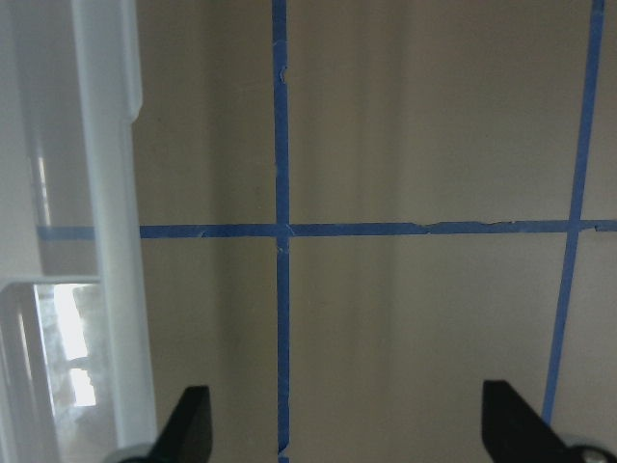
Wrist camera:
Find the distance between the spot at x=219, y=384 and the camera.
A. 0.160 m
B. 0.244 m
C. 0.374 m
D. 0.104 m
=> C
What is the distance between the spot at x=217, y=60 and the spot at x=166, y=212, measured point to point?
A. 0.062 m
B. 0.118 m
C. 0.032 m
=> B
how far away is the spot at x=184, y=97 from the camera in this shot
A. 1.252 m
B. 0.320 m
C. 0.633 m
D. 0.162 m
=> B
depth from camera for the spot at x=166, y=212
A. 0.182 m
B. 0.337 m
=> B
